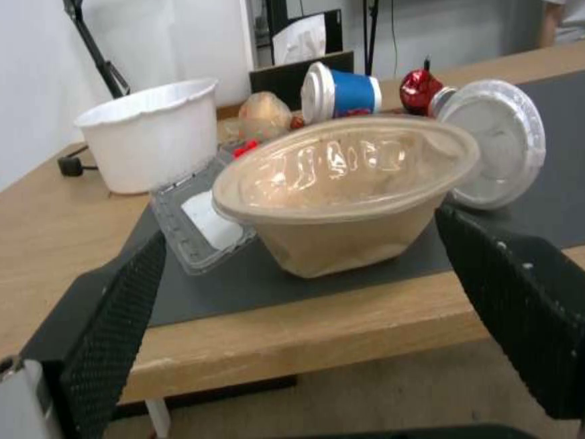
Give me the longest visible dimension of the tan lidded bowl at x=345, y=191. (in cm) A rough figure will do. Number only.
18
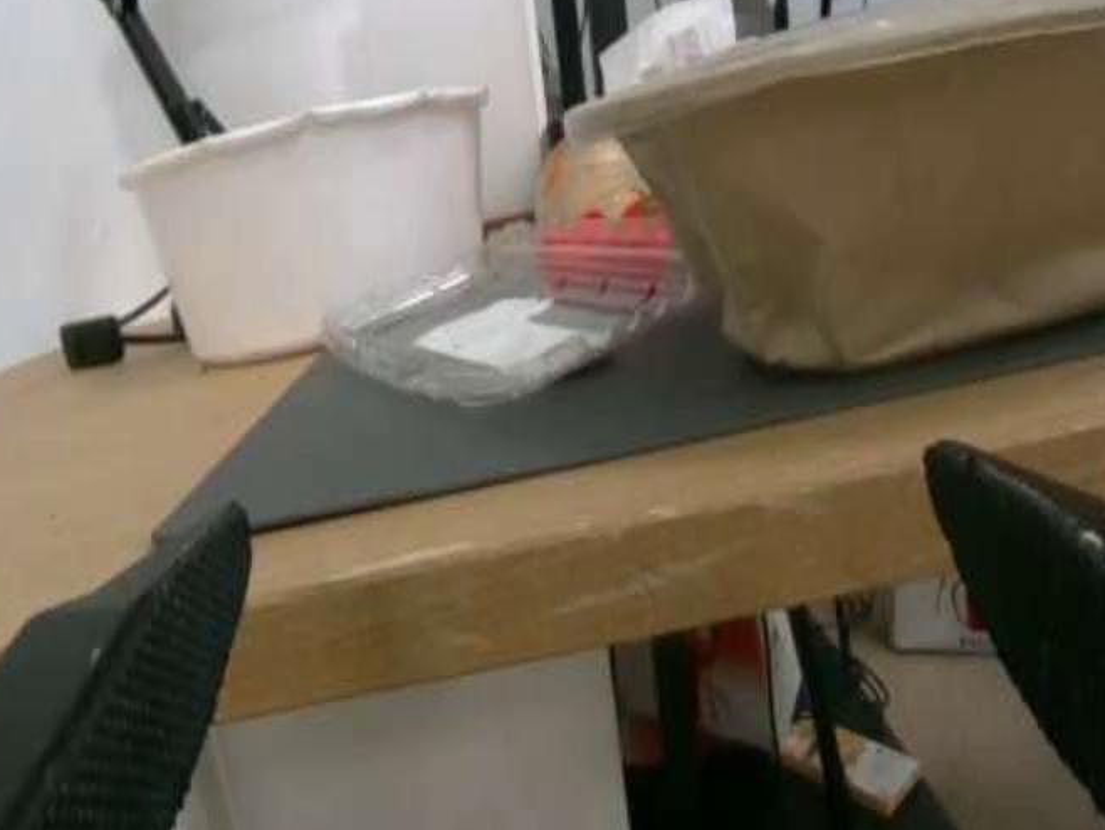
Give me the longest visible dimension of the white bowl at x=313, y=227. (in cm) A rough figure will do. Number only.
19
